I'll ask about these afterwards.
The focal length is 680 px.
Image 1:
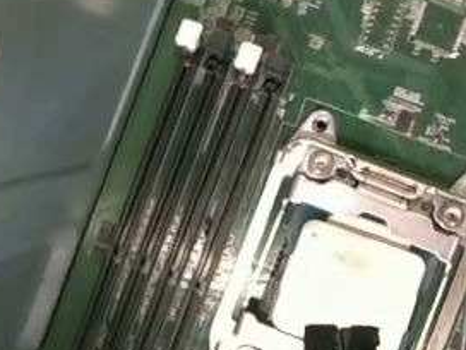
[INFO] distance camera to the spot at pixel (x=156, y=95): 23.7 cm.
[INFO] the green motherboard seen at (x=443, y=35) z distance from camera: 22.1 cm.
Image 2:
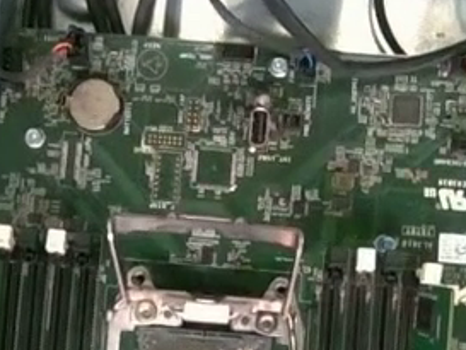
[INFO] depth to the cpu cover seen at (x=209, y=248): 26.3 cm.
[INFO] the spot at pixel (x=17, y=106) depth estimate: 27.1 cm.
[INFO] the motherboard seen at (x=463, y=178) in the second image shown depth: 26.5 cm.
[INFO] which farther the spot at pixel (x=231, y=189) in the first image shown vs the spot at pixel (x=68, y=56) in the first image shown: The spot at pixel (x=231, y=189) in the first image shown.
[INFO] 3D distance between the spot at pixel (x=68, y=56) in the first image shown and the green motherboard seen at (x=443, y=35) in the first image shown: 12.3 cm.
